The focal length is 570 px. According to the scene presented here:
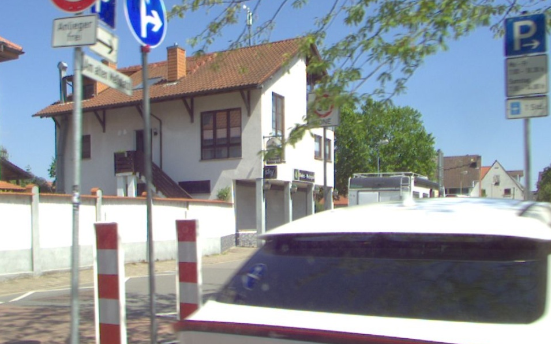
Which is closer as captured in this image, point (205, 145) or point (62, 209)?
point (62, 209)

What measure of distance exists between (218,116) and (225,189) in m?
3.49

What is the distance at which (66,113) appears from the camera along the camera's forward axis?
29.2 m

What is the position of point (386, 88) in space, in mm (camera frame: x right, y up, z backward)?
(1245, 905, -6712)

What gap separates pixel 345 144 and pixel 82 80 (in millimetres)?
52546

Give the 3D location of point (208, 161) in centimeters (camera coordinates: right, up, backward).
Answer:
(-316, 46, -2659)

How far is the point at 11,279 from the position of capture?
12.8 metres

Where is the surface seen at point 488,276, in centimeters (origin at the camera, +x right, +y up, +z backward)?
(77, -37, -211)

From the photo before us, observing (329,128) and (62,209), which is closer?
(329,128)

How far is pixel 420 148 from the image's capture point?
54.5 meters

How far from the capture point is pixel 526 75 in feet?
21.2

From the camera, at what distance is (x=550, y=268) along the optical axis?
6.90 feet

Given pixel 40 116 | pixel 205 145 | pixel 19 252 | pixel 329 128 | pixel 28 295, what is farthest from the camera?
pixel 40 116

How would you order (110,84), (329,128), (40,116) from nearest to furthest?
1. (110,84)
2. (329,128)
3. (40,116)

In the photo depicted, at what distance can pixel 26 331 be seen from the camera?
706 cm

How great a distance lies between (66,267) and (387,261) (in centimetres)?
1374

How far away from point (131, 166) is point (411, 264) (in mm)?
25949

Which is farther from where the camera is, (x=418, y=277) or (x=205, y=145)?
(x=205, y=145)

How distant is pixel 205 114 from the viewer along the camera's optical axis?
1058 inches

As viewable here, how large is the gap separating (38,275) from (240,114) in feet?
47.6

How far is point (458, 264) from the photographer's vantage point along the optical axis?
7.19 ft

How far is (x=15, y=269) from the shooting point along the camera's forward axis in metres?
13.0

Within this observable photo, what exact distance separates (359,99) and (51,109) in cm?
2768
